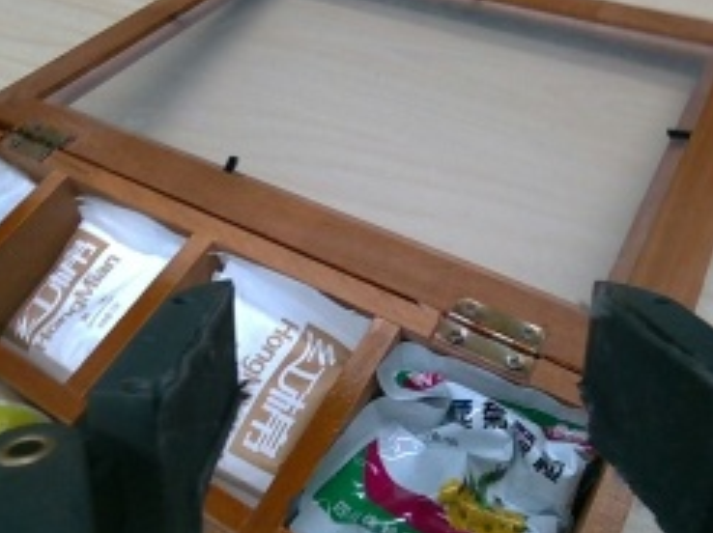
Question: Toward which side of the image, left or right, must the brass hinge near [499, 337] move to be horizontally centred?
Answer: left

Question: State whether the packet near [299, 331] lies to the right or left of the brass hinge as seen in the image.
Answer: left

